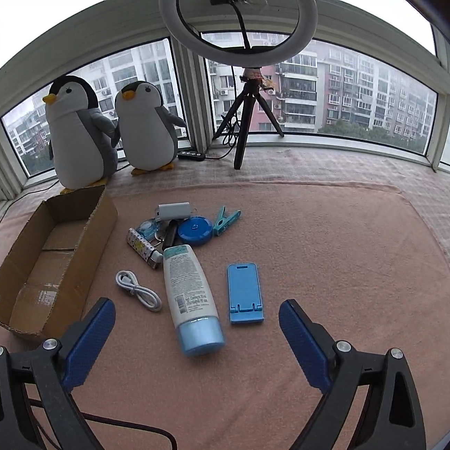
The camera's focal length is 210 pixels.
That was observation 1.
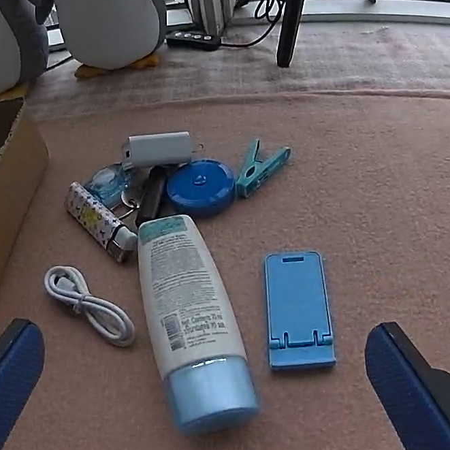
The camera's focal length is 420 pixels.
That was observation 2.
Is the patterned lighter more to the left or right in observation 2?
left

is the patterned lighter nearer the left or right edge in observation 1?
left

